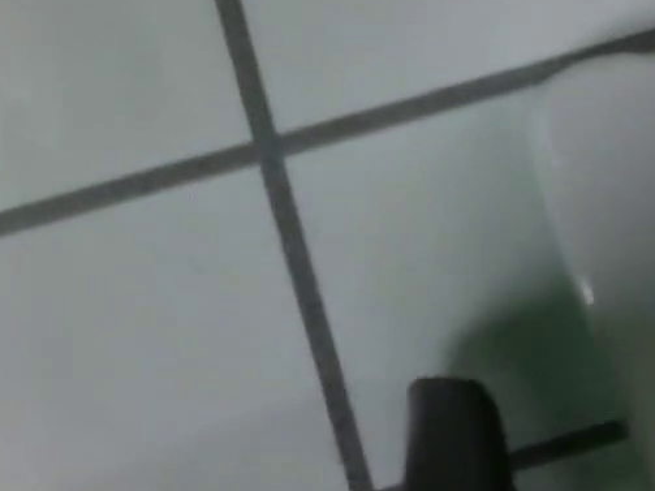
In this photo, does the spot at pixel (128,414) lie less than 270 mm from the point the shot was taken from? yep
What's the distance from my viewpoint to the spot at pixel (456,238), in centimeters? That's 11.6 cm.
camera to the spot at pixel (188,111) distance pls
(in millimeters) It's 110 mm away.
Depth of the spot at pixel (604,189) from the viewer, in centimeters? Roughly 11.7 cm.
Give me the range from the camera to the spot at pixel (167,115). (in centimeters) Estimated at 10.9 cm.
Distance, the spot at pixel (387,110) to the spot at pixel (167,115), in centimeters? It comes to 2.1 cm.
